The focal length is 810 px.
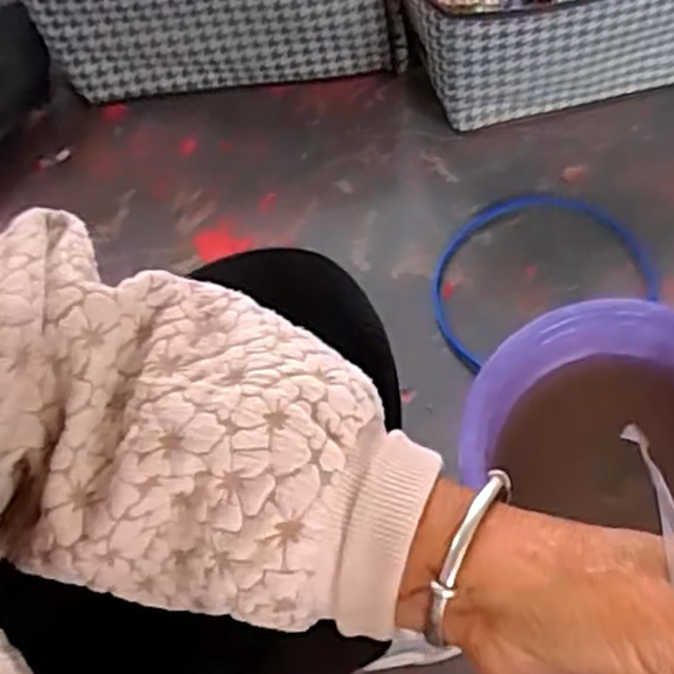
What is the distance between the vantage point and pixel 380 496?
11.06 inches

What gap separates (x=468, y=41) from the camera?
0.900m

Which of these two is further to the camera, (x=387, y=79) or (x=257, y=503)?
(x=387, y=79)

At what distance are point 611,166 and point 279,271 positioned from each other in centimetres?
68.3

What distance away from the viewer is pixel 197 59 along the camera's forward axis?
1.045 meters

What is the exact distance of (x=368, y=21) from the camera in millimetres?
997

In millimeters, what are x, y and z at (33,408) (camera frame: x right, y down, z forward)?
(-98, 22, 298)

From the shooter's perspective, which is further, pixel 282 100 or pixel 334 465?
pixel 282 100

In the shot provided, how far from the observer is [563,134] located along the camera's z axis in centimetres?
101.1

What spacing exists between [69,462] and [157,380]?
3.7cm

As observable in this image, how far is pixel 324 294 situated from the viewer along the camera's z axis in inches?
16.29

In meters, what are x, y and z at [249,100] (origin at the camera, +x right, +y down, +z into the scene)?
(-0.108, -0.312, 1.073)

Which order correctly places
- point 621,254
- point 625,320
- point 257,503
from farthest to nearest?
point 621,254
point 625,320
point 257,503

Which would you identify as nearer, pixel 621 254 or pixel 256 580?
pixel 256 580

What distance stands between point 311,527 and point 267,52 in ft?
2.883

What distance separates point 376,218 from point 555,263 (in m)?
0.227

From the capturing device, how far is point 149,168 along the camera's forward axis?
3.619 ft

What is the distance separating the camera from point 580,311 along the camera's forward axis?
739 millimetres

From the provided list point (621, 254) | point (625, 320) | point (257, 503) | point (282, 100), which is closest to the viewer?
point (257, 503)

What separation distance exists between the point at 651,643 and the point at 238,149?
2.949ft

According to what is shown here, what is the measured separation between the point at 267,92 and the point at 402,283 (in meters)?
0.352

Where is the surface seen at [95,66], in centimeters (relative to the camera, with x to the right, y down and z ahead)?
(-28.8, -33.7, 104.6)

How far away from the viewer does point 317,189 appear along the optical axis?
1.021 meters
